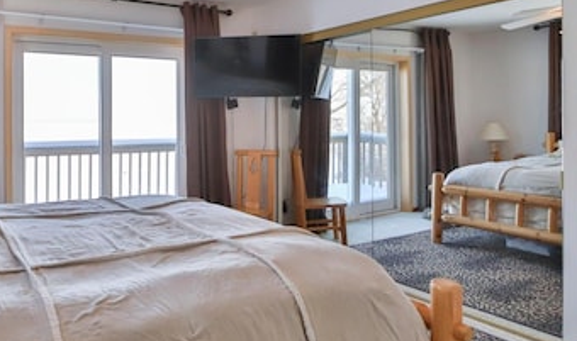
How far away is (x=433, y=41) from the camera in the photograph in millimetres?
3867

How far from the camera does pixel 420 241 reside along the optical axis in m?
4.25

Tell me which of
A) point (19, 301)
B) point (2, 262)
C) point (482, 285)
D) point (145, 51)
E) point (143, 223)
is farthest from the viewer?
point (145, 51)

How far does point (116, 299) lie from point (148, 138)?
3436 mm

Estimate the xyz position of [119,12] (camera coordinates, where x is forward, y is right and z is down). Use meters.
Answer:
(4.26, -1.42, -1.33)

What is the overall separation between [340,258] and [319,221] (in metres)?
3.23

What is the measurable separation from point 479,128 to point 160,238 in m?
2.54

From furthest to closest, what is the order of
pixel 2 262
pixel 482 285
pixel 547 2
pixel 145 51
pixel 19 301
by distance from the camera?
pixel 145 51
pixel 482 285
pixel 547 2
pixel 2 262
pixel 19 301

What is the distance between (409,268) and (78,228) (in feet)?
9.07

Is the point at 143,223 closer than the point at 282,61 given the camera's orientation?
Yes

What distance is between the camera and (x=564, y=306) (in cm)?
299

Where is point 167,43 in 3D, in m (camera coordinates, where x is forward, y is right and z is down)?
(4.59, -1.09, -1.14)

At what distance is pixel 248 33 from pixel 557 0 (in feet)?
8.89

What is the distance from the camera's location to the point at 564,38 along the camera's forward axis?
294cm

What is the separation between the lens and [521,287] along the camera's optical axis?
11.9 feet

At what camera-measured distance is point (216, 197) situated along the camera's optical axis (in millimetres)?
4753

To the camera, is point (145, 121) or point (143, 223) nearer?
point (143, 223)

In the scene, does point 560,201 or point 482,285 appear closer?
point 560,201

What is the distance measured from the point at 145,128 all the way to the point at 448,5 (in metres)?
2.54

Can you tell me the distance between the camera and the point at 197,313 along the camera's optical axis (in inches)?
50.4

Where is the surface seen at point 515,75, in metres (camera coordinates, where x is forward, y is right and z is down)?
(3.47, 1.33, -0.57)

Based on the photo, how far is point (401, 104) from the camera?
167 inches

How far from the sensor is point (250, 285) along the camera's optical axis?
1.44 metres
